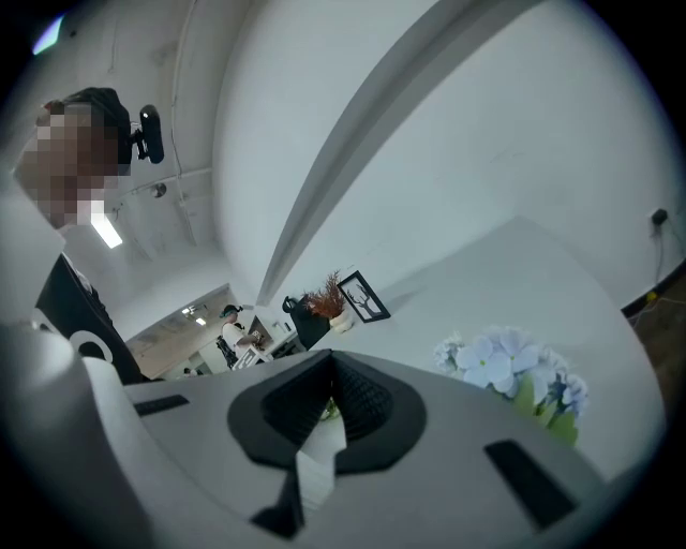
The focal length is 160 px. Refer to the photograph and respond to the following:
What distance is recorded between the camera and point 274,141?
0.761 meters

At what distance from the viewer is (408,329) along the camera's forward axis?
391 mm

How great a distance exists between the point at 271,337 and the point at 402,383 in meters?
3.444

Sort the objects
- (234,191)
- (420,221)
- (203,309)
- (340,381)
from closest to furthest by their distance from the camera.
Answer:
1. (340,381)
2. (420,221)
3. (234,191)
4. (203,309)

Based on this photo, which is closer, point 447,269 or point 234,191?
point 447,269

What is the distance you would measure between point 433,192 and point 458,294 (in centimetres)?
43.8

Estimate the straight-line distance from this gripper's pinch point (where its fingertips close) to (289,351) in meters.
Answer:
1.523

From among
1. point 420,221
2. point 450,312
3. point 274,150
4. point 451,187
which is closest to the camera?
point 450,312

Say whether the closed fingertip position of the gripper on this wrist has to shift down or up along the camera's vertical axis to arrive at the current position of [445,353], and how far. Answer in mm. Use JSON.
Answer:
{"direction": "down", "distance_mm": 42}

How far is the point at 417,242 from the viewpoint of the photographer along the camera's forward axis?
69.4cm

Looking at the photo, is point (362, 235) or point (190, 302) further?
point (190, 302)

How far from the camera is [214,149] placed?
4.355ft

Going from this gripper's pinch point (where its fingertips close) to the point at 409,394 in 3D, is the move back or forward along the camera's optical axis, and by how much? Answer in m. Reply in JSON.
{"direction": "back", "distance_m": 0.049}

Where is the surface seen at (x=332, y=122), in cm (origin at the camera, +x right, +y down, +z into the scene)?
(-1.7, -62.2, 52.3)

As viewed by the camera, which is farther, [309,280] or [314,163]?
[309,280]

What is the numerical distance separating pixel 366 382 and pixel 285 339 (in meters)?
2.208

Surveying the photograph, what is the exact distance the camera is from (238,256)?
6.946ft

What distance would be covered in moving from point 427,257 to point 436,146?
0.472m

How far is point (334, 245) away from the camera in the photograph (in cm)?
105.2

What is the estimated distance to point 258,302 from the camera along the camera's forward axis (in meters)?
2.627

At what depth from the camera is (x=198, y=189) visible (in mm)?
1692

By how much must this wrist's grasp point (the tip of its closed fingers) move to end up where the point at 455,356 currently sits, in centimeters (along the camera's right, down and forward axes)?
(14.8, 4.6, 5.0)

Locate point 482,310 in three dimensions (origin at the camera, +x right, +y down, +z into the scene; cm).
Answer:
(28.0, 7.0, 24.5)

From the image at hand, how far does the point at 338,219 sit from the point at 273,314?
7.748 ft

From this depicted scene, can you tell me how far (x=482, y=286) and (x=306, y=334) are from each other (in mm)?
1436

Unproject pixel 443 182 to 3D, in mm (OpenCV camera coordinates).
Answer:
(413, -354, 515)

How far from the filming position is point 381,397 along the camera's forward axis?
0.210ft
